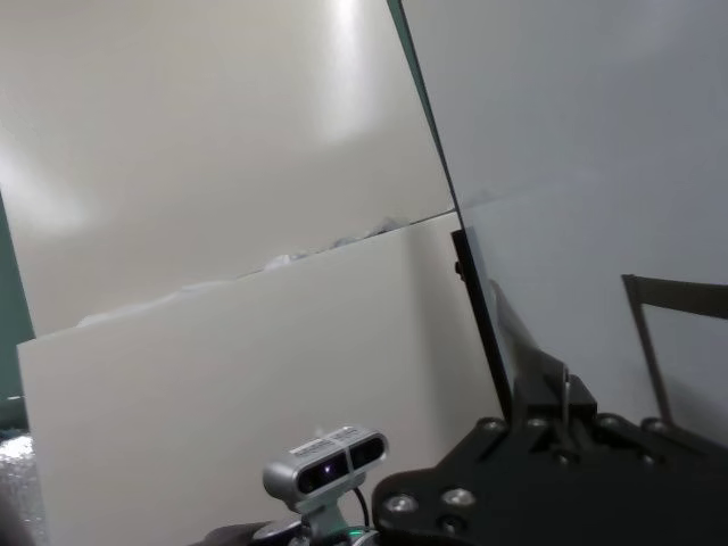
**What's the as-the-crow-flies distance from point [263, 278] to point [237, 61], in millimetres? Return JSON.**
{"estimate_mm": 438}

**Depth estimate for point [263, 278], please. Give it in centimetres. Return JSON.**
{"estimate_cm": 112.1}

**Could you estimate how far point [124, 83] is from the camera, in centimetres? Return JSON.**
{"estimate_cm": 129.2}

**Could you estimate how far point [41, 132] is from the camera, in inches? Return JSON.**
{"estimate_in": 48.8}

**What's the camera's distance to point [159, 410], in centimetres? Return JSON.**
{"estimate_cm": 105.2}

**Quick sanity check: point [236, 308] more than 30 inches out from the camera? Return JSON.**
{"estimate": true}

